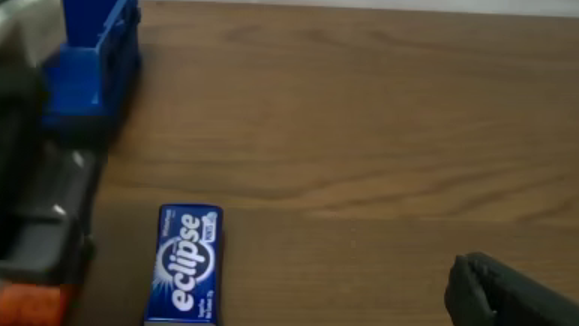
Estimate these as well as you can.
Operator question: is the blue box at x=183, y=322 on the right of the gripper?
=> No
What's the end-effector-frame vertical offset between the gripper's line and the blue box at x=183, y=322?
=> 134 mm down
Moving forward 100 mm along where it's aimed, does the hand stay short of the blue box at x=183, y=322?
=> No
